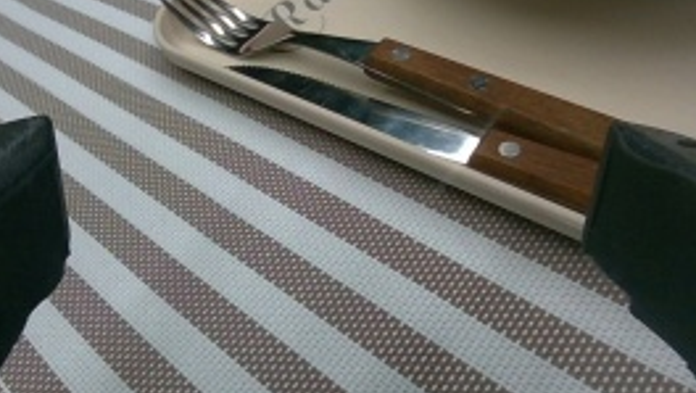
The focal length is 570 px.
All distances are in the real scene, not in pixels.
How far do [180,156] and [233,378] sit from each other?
3.34 inches

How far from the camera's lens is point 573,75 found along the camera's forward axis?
192 millimetres

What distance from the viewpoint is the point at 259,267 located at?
16.4 centimetres

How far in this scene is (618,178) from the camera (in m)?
0.09

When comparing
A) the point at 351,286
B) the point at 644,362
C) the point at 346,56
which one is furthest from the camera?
the point at 346,56

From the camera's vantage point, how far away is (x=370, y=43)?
0.647 ft

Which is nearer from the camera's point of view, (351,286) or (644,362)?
(644,362)

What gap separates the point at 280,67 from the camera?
0.22m

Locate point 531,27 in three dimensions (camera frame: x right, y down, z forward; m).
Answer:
(0.065, -0.061, 0.211)

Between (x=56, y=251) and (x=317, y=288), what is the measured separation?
3.27 inches

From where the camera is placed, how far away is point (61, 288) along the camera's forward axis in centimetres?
16.7

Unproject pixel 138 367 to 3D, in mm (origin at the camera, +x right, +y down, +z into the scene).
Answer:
(-56, 45, 149)

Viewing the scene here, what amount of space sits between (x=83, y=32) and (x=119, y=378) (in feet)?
0.60

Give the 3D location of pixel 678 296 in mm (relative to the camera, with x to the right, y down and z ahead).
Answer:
(44, 13, 83)

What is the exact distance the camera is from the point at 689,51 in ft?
0.63

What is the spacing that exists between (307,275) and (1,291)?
0.10m

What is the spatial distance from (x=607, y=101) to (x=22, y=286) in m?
0.17

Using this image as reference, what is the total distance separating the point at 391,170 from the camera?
0.594ft

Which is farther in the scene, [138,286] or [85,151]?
[85,151]

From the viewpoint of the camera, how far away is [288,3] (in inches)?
9.58

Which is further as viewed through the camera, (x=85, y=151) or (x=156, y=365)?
(x=85, y=151)

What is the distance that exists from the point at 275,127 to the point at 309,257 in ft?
0.18

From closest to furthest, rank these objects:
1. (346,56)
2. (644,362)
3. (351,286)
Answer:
(644,362), (351,286), (346,56)
